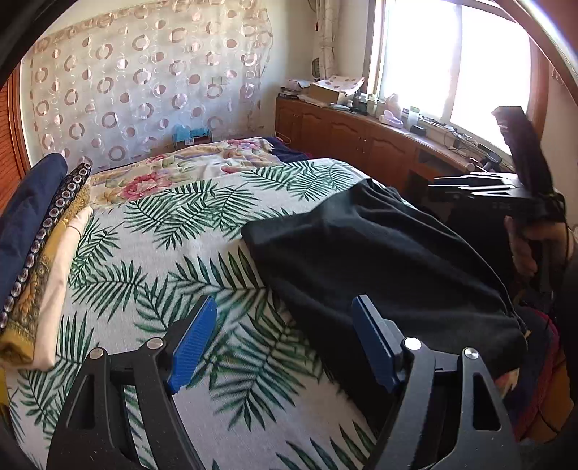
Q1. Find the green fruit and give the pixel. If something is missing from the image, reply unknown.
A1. unknown

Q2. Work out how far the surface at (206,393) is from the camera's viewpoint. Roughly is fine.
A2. 13 cm.

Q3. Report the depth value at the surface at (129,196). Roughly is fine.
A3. 75 cm.

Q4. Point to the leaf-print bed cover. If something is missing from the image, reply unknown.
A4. (151,260)

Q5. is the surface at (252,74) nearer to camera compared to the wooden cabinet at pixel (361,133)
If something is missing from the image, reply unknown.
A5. No.

